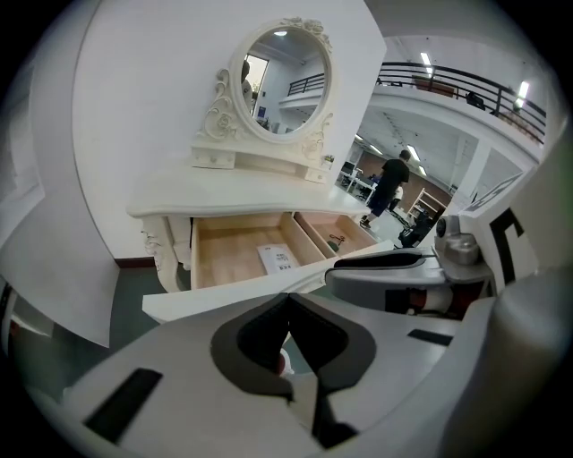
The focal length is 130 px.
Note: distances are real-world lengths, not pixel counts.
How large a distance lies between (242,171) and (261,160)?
0.16 metres

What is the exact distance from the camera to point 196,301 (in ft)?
0.52

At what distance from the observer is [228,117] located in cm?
45.2

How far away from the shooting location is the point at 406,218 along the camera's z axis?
4.38 m

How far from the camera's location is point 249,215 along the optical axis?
442mm

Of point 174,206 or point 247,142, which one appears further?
point 247,142

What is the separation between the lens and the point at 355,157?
4.44 metres

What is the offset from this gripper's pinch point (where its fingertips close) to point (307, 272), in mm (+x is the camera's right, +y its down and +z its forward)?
(32, 33, 153)

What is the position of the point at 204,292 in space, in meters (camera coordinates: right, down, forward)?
(-0.124, 0.094, 0.173)

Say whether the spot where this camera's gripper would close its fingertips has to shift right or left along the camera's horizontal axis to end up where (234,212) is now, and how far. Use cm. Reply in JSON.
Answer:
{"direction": "left", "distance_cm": 13.9}

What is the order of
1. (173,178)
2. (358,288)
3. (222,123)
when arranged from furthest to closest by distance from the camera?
1. (222,123)
2. (173,178)
3. (358,288)

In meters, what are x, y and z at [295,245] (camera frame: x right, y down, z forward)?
(0.028, 0.054, 0.448)

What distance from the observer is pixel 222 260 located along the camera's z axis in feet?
1.10

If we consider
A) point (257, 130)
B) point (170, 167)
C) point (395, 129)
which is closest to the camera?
point (170, 167)

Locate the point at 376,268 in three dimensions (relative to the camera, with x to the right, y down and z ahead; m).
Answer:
(0.075, 0.033, 0.099)

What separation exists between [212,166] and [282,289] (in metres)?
0.52

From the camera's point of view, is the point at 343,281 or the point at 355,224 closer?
the point at 343,281

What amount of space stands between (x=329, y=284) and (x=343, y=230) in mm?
597

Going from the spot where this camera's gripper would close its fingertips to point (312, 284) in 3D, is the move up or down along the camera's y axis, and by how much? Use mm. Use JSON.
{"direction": "down", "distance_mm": 77}

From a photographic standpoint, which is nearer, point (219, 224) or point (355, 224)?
point (219, 224)

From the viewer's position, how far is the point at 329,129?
681 millimetres

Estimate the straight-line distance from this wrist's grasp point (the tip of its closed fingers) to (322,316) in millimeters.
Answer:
44

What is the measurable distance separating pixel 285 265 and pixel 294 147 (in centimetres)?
63.7

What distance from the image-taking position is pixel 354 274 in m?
0.10

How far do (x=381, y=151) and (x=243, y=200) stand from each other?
6.19m

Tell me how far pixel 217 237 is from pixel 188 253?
106mm

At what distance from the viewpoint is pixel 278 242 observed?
0.46m
